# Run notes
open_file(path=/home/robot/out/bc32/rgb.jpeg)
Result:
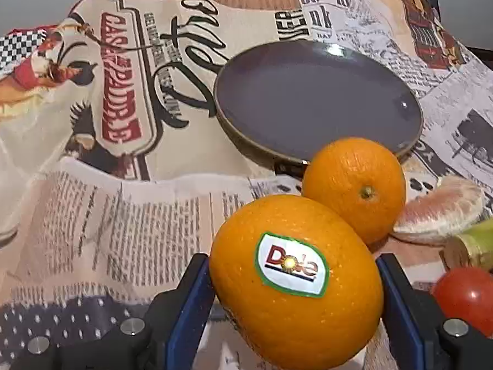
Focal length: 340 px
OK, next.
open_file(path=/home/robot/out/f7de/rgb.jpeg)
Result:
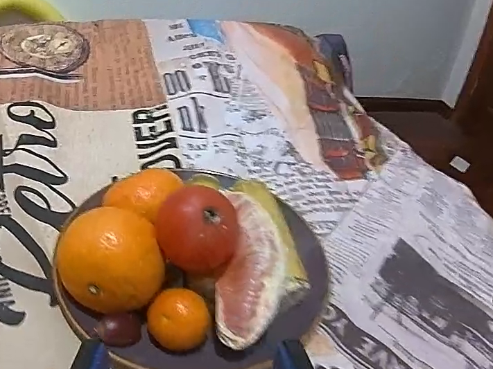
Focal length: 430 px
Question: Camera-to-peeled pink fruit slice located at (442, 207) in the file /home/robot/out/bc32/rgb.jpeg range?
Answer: 233 mm.

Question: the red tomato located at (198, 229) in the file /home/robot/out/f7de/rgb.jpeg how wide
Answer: 50 mm.

